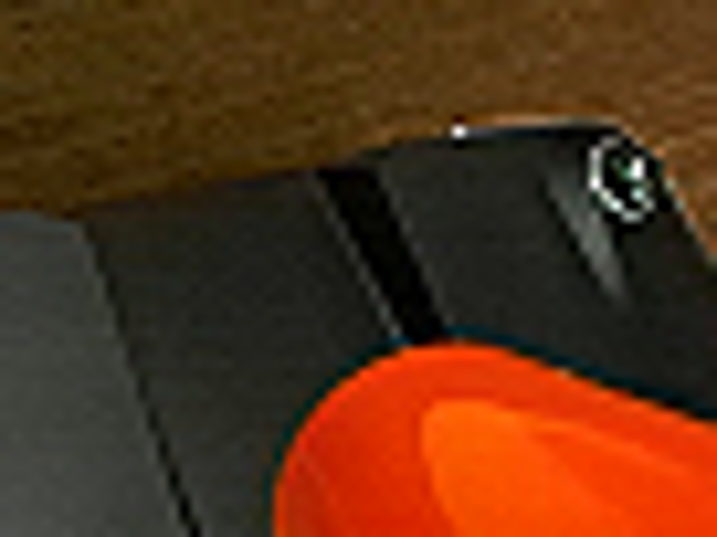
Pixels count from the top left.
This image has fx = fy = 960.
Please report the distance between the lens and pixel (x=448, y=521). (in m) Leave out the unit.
0.121
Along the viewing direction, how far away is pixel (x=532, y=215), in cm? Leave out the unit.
65.4
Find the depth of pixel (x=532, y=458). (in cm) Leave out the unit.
13.0
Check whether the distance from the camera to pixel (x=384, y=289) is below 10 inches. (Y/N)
N
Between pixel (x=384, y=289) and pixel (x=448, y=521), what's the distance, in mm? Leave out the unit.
488
